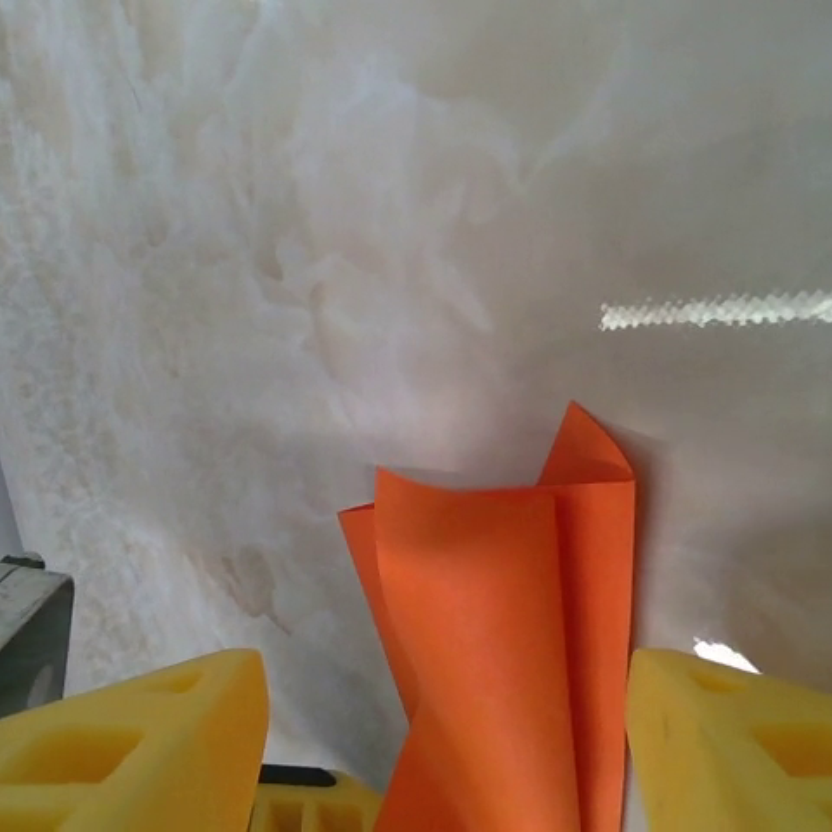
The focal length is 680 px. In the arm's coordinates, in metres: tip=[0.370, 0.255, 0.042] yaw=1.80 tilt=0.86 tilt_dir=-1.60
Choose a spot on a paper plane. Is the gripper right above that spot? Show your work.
Paper plane: pixel (496, 642)
Going straight down, the gripper lands at: (557, 620)
Offset right in the picture ≈ -0.008 m
Offset up in the picture ≈ -0.005 m
Picture right, in the arm's axes = (cos(yaw), sin(yaw)) = (cos(1.80), sin(1.80)) = (-0.227, 0.974)
Picture up, in the arm's axes = (-sin(yaw), cos(yaw)) = (-0.974, -0.227)
Move = offset right * picture right + offset up * picture up = -0.008 * (-0.227, 0.974) + (-0.005) * (-0.974, -0.227) = (0.007, -0.007) m
Target = tip + move = (0.370, 0.255) + (0.007, -0.007) = (0.377, 0.248) m
Length of the move = sqrt(0.007^2 + (-0.007)^2) = 0.010 m
Lined up (within 0.02 m)? 0.010 < 0.02, so yes
